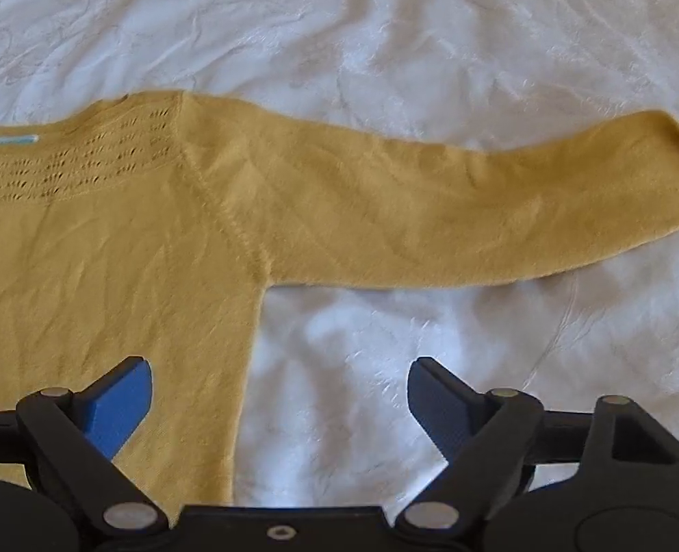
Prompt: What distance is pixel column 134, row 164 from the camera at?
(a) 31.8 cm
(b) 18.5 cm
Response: (a) 31.8 cm

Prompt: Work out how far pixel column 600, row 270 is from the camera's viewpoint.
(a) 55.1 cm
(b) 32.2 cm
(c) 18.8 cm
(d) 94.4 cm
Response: (b) 32.2 cm

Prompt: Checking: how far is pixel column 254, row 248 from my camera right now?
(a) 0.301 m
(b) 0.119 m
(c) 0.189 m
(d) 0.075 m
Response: (a) 0.301 m

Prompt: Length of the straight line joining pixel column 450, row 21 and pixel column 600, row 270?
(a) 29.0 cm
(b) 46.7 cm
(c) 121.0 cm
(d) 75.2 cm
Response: (a) 29.0 cm

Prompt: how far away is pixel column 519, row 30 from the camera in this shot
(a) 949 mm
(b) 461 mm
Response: (b) 461 mm

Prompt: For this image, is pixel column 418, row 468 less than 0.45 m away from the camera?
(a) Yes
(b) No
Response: (a) Yes

